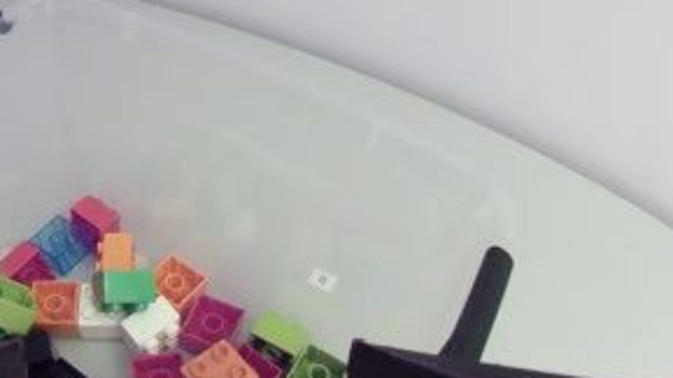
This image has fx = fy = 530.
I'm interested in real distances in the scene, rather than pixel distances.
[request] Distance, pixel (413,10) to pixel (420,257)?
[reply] Straight line: 34.8 centimeters.
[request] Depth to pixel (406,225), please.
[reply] I'd say 24.3 centimeters.
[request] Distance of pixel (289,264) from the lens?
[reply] That's 29.2 centimeters.
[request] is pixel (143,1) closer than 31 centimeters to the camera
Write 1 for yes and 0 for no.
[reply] 0
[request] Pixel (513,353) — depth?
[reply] Roughly 37.4 centimeters.
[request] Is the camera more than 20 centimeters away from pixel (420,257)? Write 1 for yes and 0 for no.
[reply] 1
